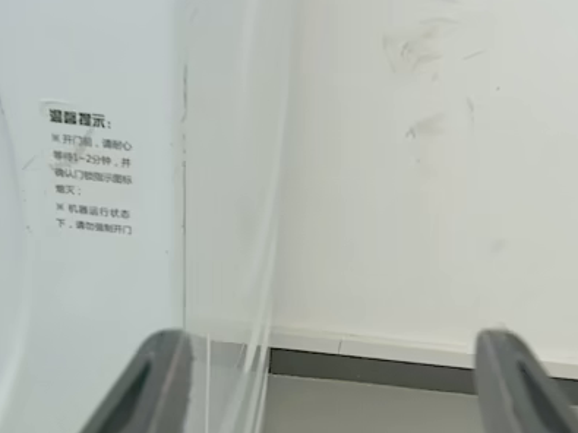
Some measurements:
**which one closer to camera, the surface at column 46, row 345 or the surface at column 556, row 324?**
The surface at column 46, row 345 is nearer.

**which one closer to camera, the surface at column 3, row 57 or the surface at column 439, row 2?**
The surface at column 3, row 57 is nearer.

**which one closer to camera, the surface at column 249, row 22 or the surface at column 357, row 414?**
The surface at column 249, row 22 is nearer.

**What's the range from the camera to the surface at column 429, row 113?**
It's 0.883 m away.

